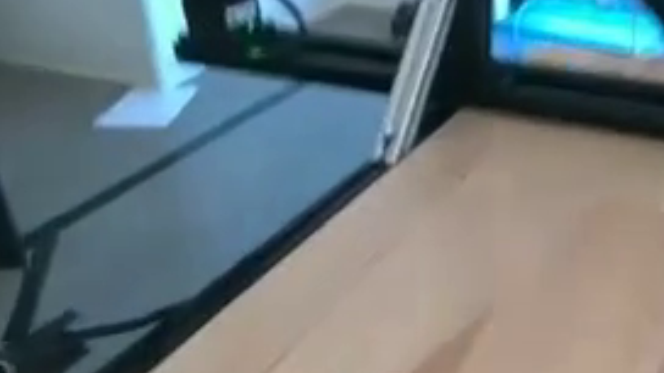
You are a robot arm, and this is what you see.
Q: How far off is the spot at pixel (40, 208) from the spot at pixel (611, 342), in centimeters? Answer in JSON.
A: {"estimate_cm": 220}
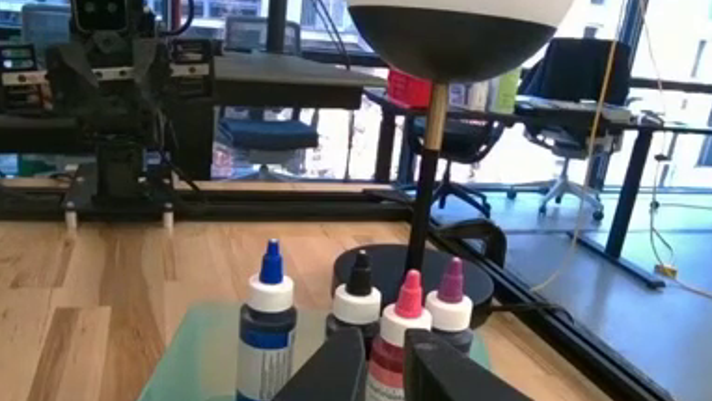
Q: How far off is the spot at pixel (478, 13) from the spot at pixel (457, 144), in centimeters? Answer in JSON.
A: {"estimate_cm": 302}
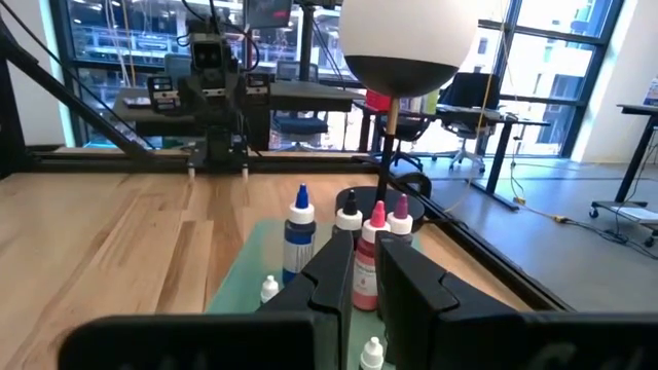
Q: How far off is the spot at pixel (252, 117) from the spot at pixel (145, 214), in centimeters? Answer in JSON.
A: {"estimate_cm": 56}
